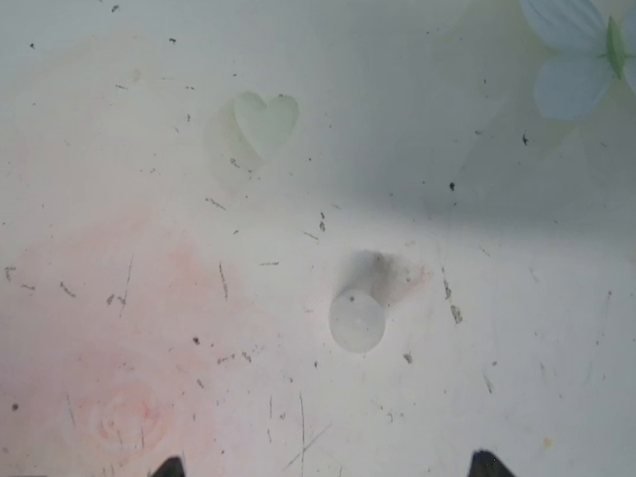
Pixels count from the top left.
- Check whether the small cap sits less than 0.05 metres away from the jaw tips.
= no
